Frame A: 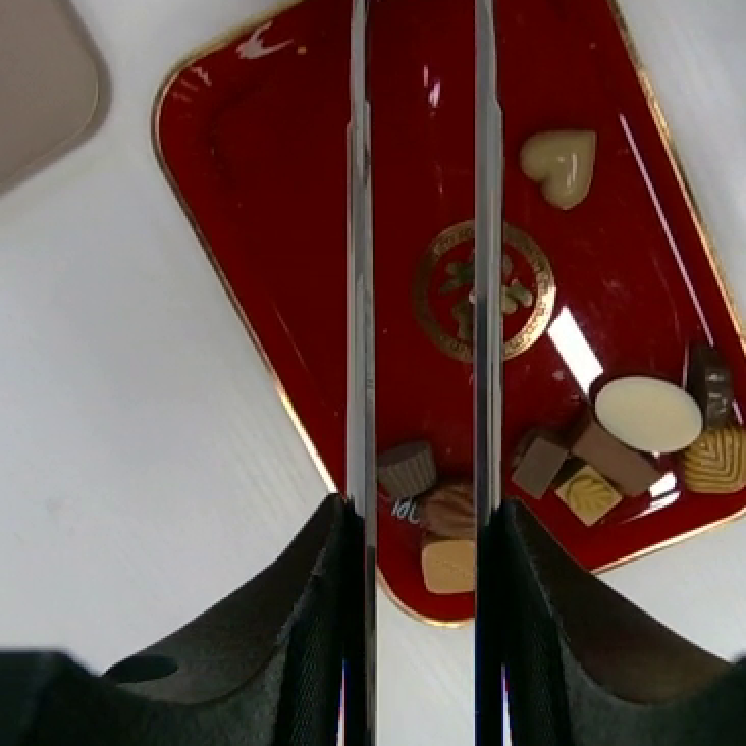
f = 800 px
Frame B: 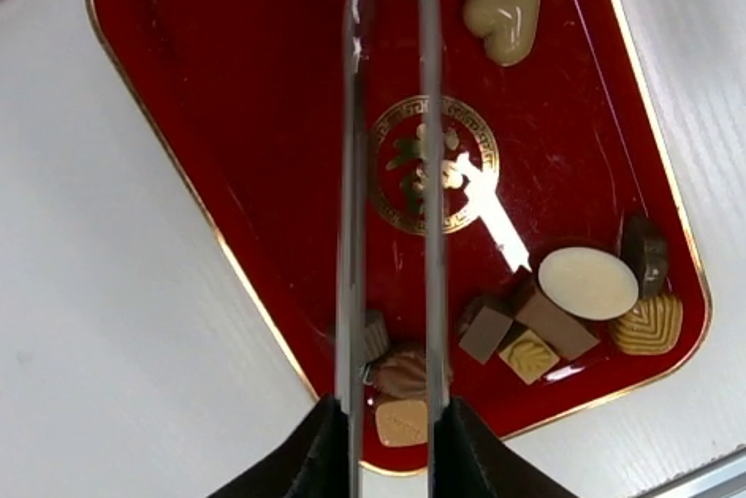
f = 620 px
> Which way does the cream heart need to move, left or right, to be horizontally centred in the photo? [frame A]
left
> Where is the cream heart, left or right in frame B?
right
